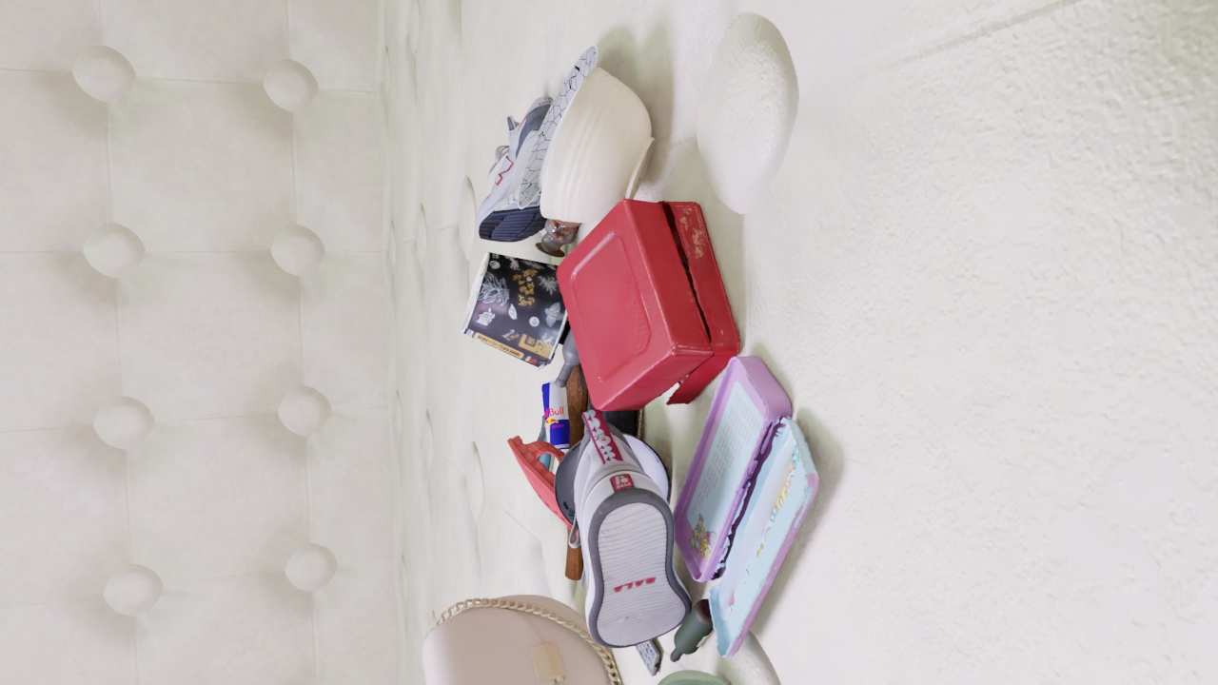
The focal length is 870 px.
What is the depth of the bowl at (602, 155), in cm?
84.0
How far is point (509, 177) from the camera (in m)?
1.091
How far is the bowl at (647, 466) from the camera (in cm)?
87.1
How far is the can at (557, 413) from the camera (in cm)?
112.1
